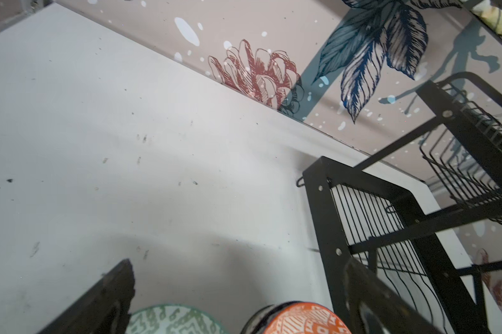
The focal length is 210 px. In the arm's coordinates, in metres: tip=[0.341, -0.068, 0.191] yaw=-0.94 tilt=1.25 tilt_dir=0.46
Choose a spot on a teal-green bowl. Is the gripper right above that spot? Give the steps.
Teal-green bowl: at (171, 325)
Going straight down, the gripper lands at: (181, 299)
Offset right in the image ≈ -0.004 m
Offset up in the image ≈ -0.013 m
Image right, in the arm's axes = (cos(yaw), sin(yaw)) = (cos(-0.94), sin(-0.94)) = (0.590, -0.808)
Image up, in the arm's axes = (-sin(yaw), cos(yaw)) = (0.808, 0.590)
Move = offset right × image right + offset up × image up = -0.004 × (0.590, -0.808) + (-0.013) × (0.808, 0.590) = (-0.013, -0.004) m
Goal = tip + move = (0.341, -0.068) + (-0.013, -0.004) = (0.328, -0.072) m
Length of the move = √((-0.013)² + (-0.004)²) = 0.014 m
Lined up (within 0.02 m)? 0.014 < 0.02, so yes
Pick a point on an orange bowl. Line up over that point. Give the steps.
Orange bowl: at (303, 323)
Going straight down, the gripper lands at: (181, 299)
Offset right in the image ≈ 0.098 m
Offset up in the image ≈ -0.010 m
Image right, in the arm's axes = (cos(yaw), sin(yaw)) = (cos(-0.94), sin(-0.94)) = (0.590, -0.808)
Image up, in the arm's axes = (-sin(yaw), cos(yaw)) = (0.808, 0.590)
Move = offset right × image right + offset up × image up = 0.098 × (0.590, -0.808) + (-0.010) × (0.808, 0.590) = (0.050, -0.085) m
Goal = tip + move = (0.341, -0.068) + (0.050, -0.085) = (0.391, -0.153) m
Length of the move = √(0.050² + (-0.085)²) = 0.099 m
Lined up before moving (within 0.02 m)? 0.099 ≥ 0.02, so no
